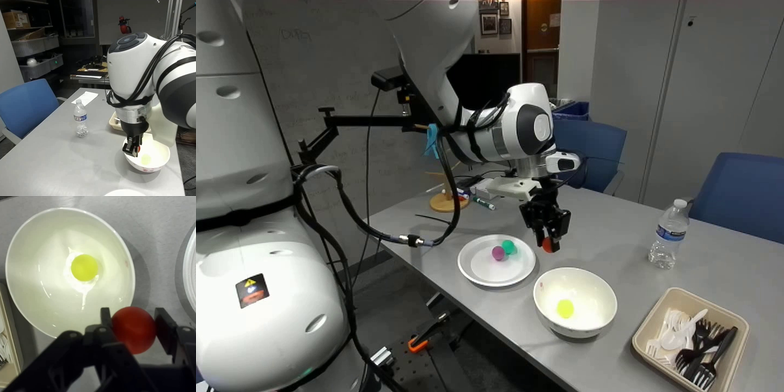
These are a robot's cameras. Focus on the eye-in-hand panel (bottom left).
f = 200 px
1. How wide do my fingers need to spread to hold the yellow ball at (x=84, y=267)?
(A) 1.6 inches (B) 0.2 inches (C) 0.4 inches (D) 0.8 inches
A
2. Identify whichever of the red ball at (x=134, y=332) and the yellow ball at (x=84, y=267) lies farther from the camera.
(A) the yellow ball (B) the red ball
A
3. How much distance separates the camera from the white bowl at (x=41, y=264)?
(A) 12.7 inches (B) 5.8 inches (C) 27.7 inches
A
